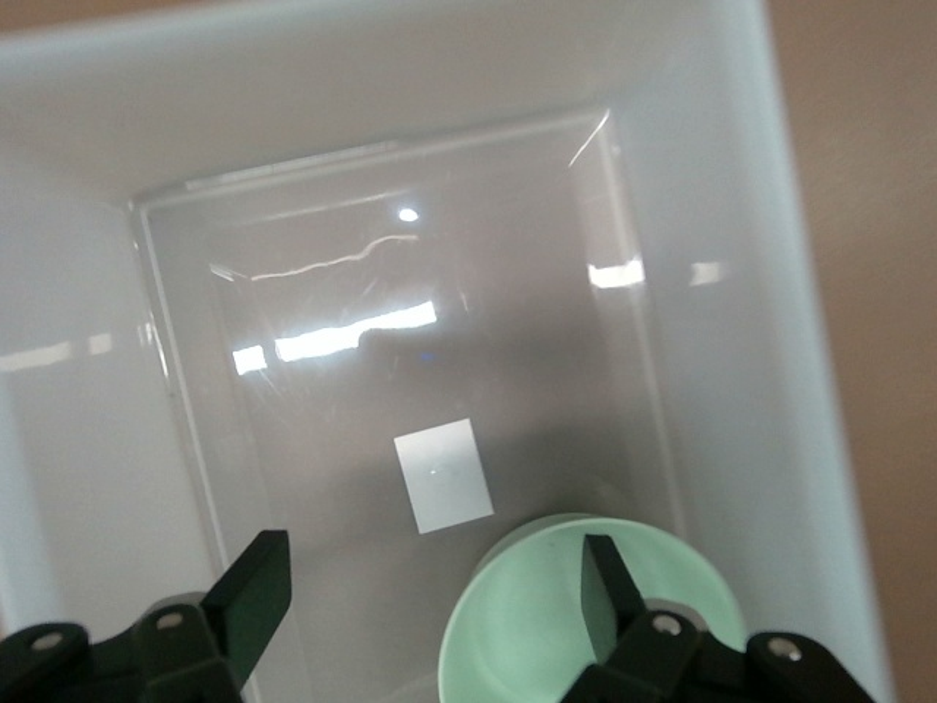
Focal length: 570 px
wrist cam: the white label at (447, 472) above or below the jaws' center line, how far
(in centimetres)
0.1 cm up
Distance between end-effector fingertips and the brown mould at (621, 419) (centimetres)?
brown mould not found
